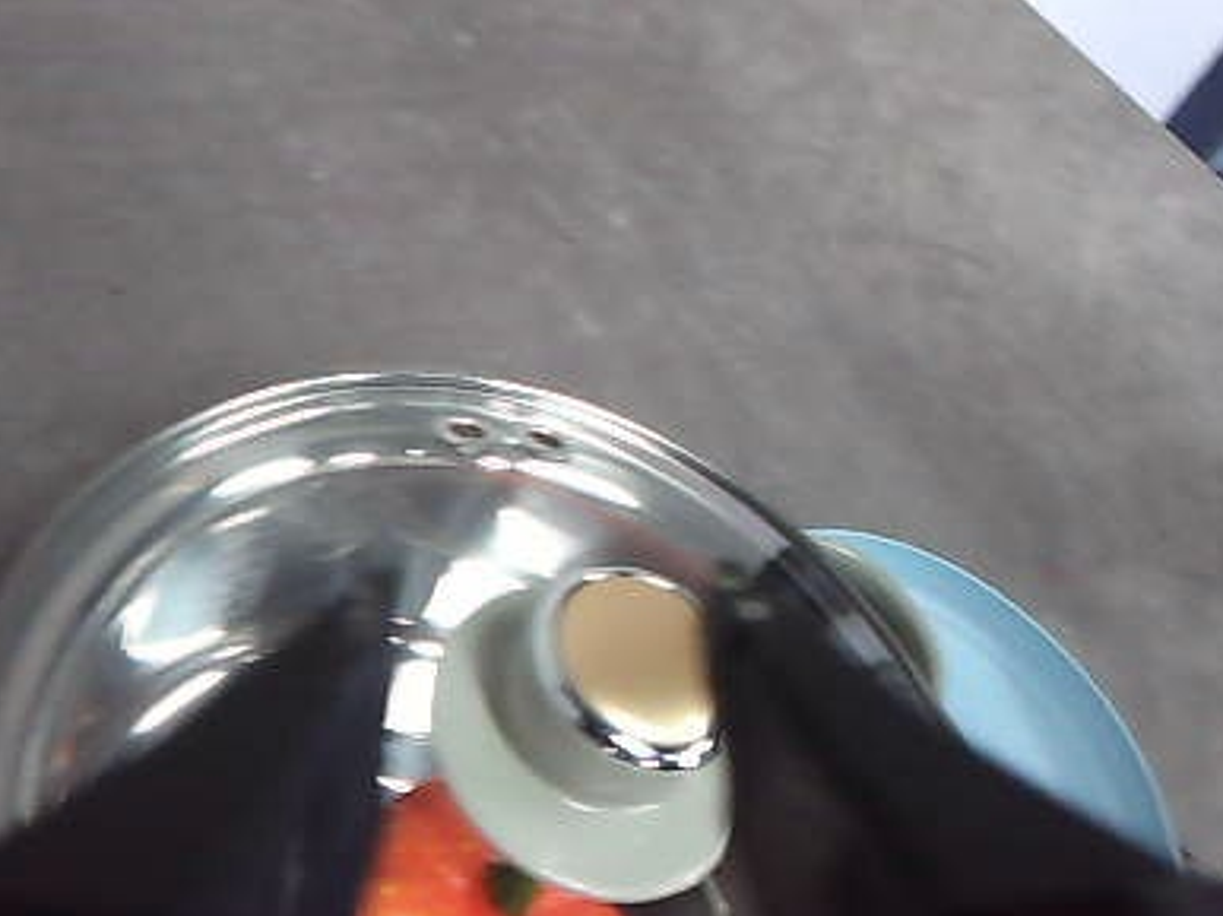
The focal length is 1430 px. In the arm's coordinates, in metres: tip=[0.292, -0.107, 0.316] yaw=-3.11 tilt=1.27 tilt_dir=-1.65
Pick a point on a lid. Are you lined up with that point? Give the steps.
Lid: at (315, 546)
Spot straight below the gripper: below the picture
Offset right in the picture ~ 0.002 m
Offset up in the picture ~ 0.178 m
Picture right, in the arm's axes = (cos(yaw), sin(yaw)) = (cos(-3.11), sin(-3.11)) = (-1.000, -0.032)
Picture up, in the arm's axes = (-sin(yaw), cos(yaw)) = (0.032, -1.000)
Move = offset right * picture right + offset up * picture up = 0.002 * (-1.000, -0.032) + 0.178 * (0.032, -1.000) = (0.004, -0.178) m
Goal = tip + move = (0.292, -0.107) + (0.004, -0.178) = (0.296, -0.285) m
Length of the move = sqrt(0.004**2 + (-0.178)**2) = 0.178 m
Lined up (within 0.02 m)? 0.178 >= 0.02, so no
